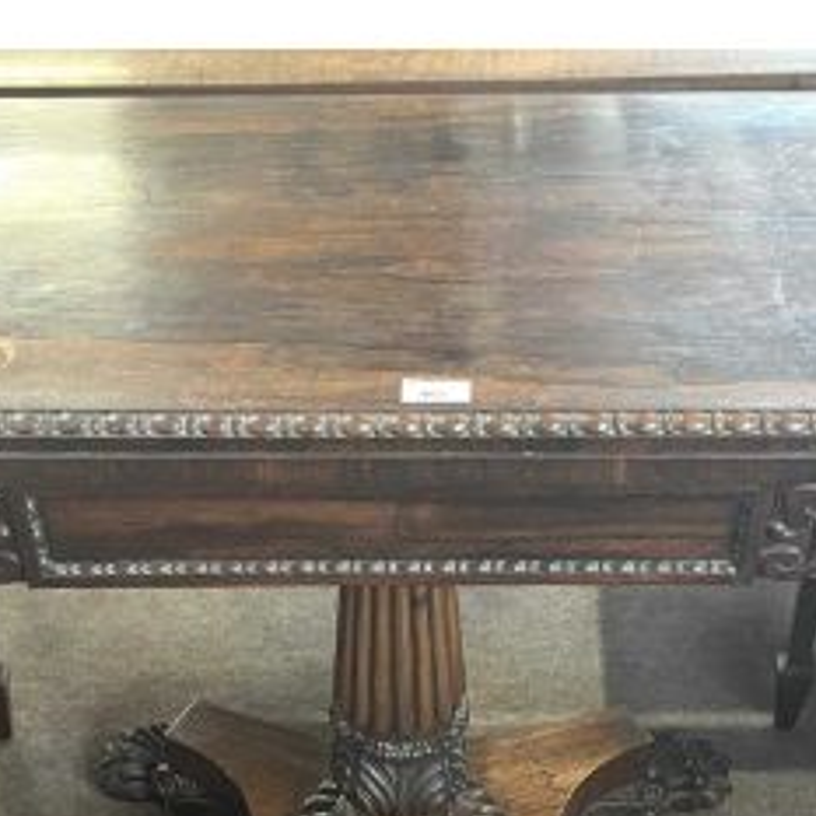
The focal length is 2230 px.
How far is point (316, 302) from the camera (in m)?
1.27
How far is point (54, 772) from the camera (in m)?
1.93
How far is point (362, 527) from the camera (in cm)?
125.3
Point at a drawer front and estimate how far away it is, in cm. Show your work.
Pixel: (386, 537)
Edge pixels: (29, 537), (744, 530)
Apparent span = √((744 − 29)² + (537 − 530)²) = 715 px
Actual span ≈ 40.3 cm
Depth = focal length × actual span ÷ apparent span = 2230 × 40.3 ÷ 715 = 125.7 cm
